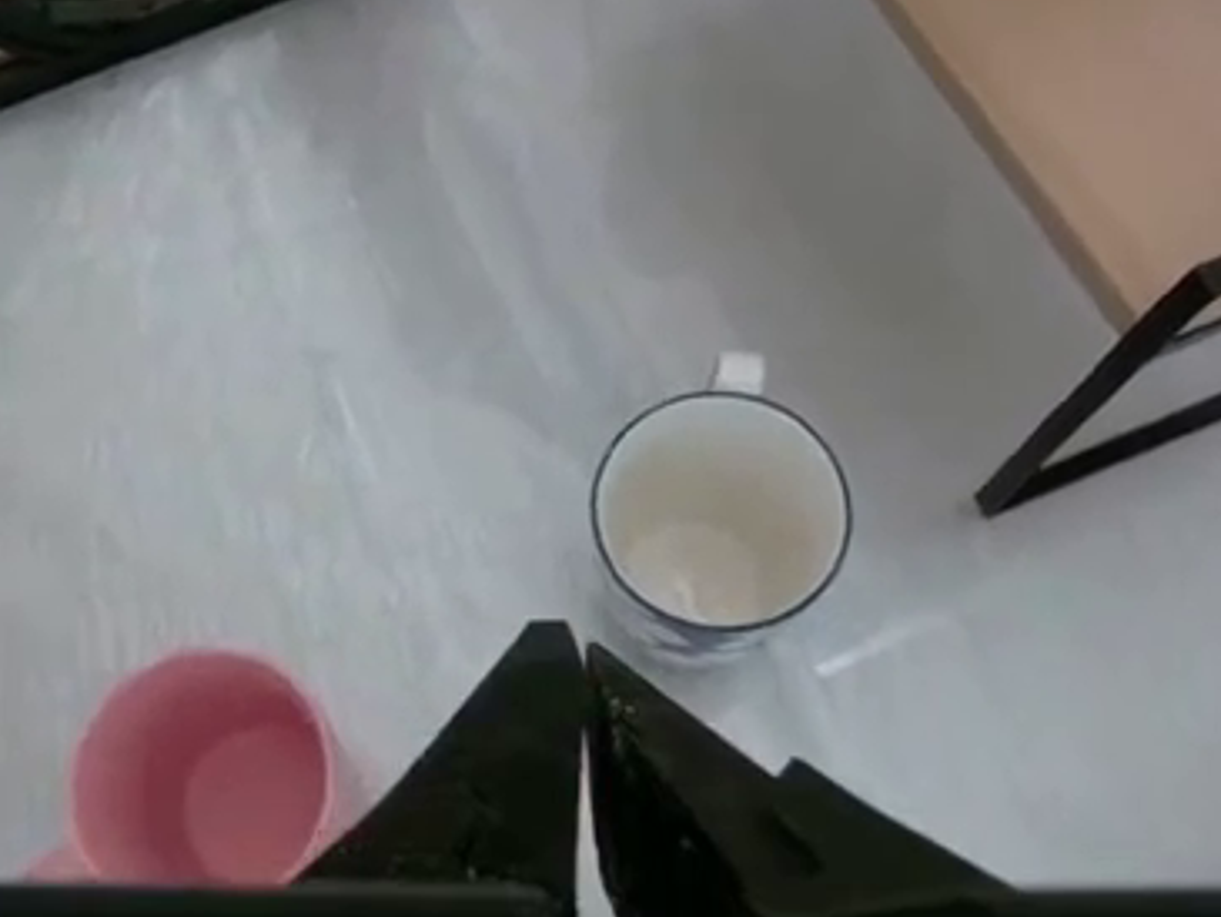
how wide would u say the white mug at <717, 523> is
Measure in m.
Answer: approximately 0.085 m
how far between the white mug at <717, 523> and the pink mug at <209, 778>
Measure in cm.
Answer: approximately 22.4 cm
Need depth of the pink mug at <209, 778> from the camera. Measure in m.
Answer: approximately 0.431 m
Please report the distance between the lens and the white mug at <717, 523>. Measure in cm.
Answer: approximately 36.1 cm
